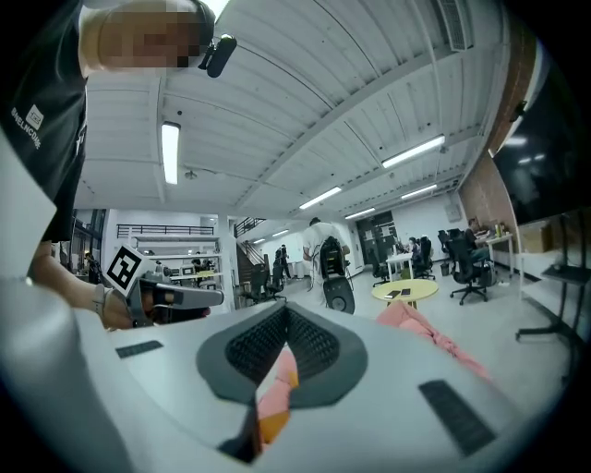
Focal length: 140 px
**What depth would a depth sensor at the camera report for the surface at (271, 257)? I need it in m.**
4.79 metres

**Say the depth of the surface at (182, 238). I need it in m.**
2.29 metres

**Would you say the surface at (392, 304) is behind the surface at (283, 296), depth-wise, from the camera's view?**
No

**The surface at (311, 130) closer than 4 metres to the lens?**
Yes

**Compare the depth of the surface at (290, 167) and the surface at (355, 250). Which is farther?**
The surface at (355, 250)

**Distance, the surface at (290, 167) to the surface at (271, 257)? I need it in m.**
3.11 metres

